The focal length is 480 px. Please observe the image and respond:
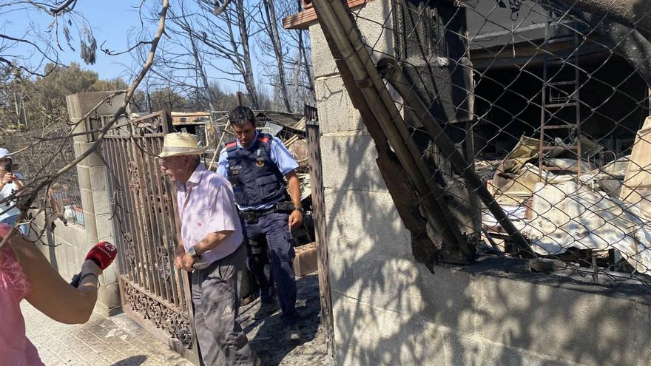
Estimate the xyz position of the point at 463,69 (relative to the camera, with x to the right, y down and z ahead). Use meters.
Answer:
(0.64, -0.53, 2.22)

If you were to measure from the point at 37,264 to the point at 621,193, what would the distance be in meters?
5.86

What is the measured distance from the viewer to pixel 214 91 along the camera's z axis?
79.5ft

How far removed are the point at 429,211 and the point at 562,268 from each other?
1.93 ft

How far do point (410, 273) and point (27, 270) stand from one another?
5.55 ft

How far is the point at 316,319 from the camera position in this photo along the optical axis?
4820mm

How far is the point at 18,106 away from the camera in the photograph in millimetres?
7957

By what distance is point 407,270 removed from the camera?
2297mm

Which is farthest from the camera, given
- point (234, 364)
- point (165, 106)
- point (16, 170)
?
point (165, 106)

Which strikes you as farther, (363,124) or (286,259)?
(286,259)

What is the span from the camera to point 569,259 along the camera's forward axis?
284 cm

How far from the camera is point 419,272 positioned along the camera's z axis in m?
2.24

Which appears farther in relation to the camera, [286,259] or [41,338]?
[41,338]

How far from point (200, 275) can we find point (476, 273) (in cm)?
238

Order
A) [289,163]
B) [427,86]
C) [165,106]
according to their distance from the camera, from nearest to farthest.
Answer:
1. [427,86]
2. [289,163]
3. [165,106]

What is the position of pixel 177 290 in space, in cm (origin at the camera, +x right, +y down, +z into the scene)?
(-134, 98, 437)

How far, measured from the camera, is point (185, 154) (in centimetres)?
354

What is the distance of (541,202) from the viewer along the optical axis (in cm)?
458

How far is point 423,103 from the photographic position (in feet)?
6.58

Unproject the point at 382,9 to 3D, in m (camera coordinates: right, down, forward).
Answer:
(0.25, -0.76, 2.11)

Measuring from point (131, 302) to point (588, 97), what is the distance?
436 inches

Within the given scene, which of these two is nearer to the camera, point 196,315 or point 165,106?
point 196,315

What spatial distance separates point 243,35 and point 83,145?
1432cm
